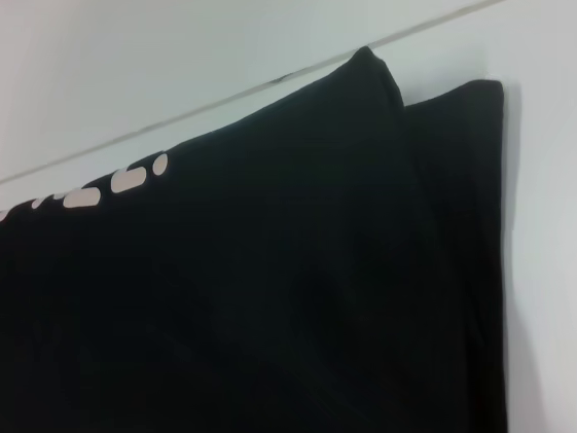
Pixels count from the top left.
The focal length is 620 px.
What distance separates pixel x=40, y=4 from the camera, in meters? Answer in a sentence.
Pixel x=40, y=4 is at a depth of 0.760 meters.

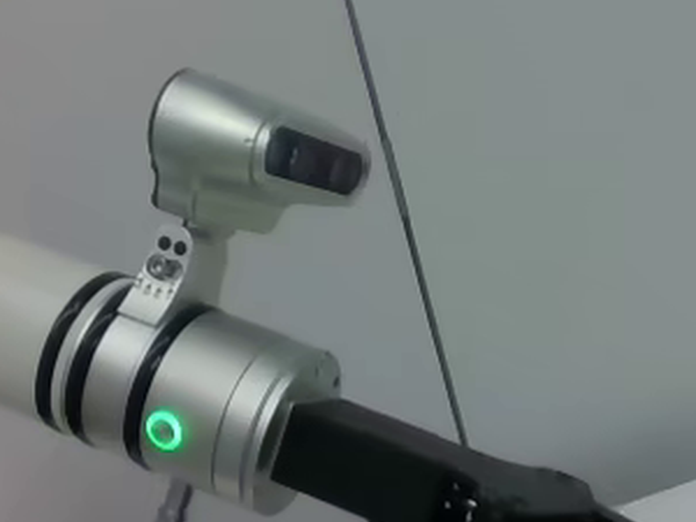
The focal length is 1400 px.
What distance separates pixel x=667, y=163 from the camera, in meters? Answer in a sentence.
Pixel x=667, y=163 is at a depth of 0.797 meters.

